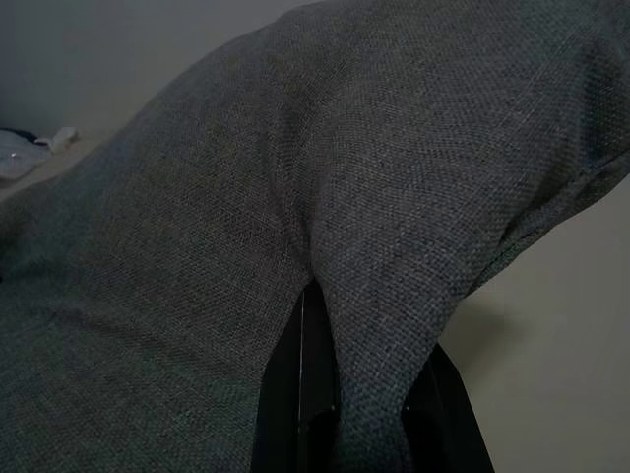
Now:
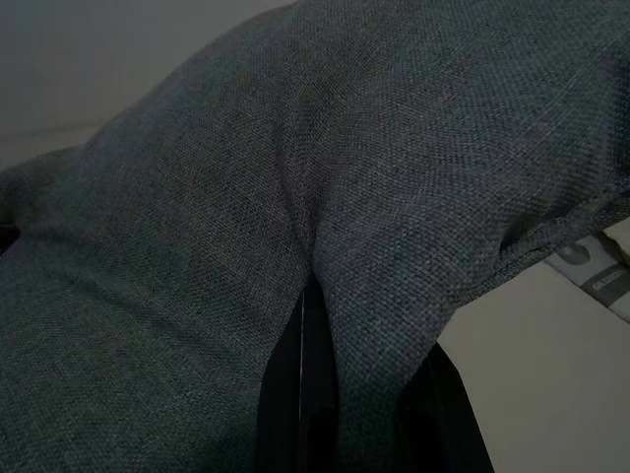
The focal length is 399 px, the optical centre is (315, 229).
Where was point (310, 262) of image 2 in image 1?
moved
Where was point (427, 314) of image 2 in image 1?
on the gripper
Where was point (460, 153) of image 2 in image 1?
moved
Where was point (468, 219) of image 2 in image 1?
moved
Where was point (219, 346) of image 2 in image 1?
moved
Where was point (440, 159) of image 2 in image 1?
moved
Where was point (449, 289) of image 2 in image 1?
on the gripper
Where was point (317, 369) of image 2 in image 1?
on the gripper
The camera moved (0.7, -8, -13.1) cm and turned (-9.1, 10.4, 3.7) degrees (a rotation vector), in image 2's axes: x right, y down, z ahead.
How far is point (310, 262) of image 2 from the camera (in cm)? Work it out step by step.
Match in image 1: it moved, so can't triangulate
Estimated depth ≈ 10.8 cm
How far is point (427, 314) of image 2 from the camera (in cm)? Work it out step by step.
Match in image 1: it moves with the camera, so can't triangulate
Estimated depth ≈ 6.6 cm
